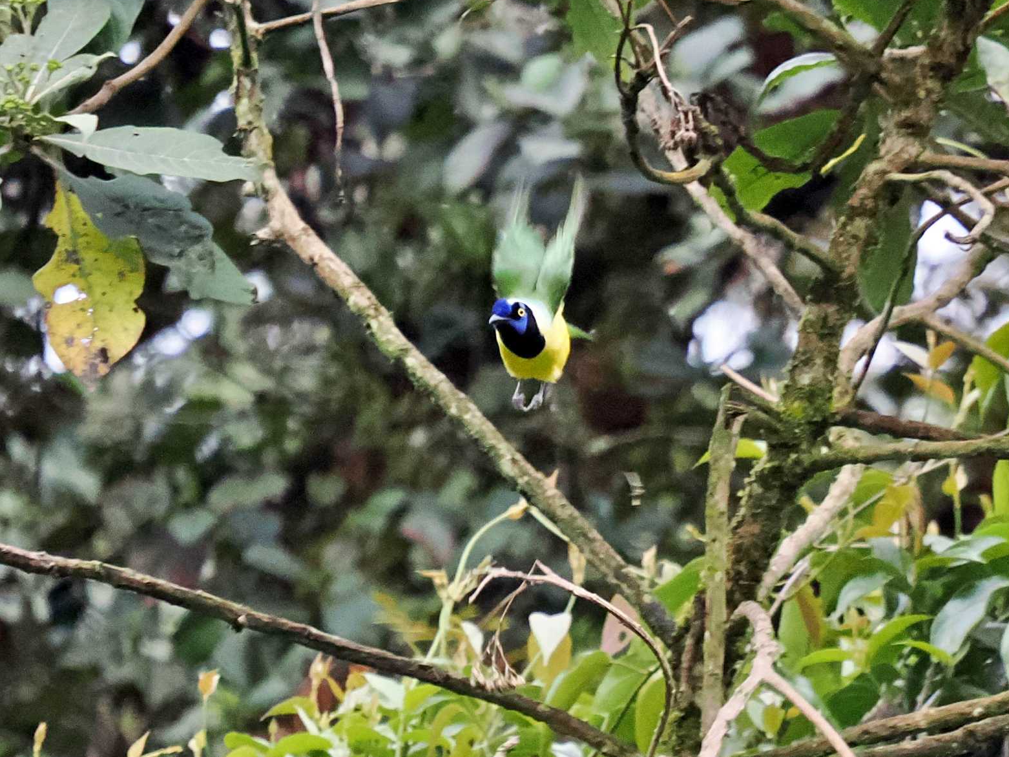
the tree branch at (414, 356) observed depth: 1.72 m
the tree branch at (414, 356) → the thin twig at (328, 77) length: 0.26 m
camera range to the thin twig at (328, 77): 1.79 m
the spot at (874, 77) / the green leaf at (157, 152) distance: 0.57 m
